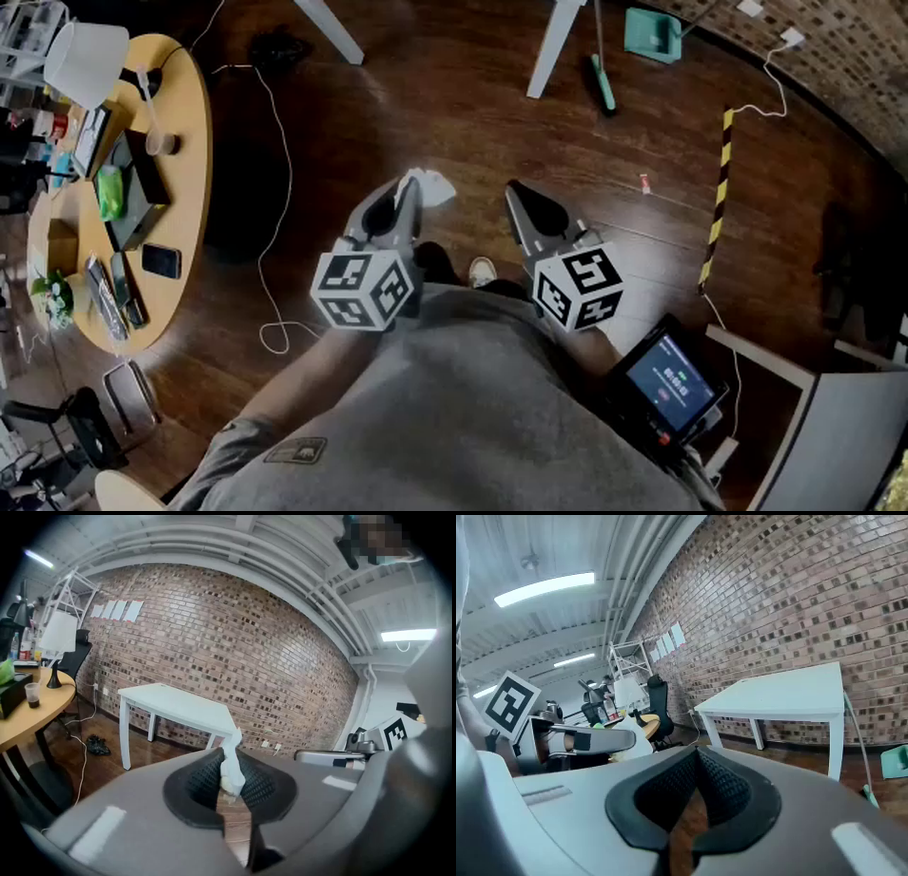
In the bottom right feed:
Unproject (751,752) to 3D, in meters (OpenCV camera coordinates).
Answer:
(0.702, 0.604, 1.360)

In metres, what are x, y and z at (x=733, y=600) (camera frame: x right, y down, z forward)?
(0.422, -0.789, 0.995)

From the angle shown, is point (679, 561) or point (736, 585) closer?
point (736, 585)

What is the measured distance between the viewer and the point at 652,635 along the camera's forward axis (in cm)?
234.7

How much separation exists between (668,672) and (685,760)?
2.286 metres

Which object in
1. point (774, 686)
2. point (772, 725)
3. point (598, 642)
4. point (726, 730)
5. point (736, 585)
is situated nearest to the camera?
point (774, 686)

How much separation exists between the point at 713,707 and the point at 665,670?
1.696 meters

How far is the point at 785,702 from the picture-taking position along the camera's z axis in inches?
20.00

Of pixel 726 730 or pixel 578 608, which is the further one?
pixel 578 608

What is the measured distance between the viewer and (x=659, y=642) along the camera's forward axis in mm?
2248

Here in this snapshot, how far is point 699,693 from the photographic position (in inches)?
73.12

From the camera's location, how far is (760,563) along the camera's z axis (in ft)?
2.231

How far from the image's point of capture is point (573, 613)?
2490mm

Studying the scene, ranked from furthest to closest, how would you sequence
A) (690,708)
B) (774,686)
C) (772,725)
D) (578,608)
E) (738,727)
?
(578,608) → (690,708) → (738,727) → (772,725) → (774,686)

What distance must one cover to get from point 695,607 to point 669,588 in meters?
0.582

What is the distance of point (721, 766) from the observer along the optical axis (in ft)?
0.269

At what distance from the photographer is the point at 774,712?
0.506 m

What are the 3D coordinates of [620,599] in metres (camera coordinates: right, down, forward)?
(-1.123, -1.651, 2.135)

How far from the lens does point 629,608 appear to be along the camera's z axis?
2823mm

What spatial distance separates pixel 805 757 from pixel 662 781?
4.671ft

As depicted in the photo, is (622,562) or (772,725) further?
(622,562)

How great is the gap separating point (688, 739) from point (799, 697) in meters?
1.844

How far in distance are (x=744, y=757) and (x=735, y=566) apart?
1.364 meters
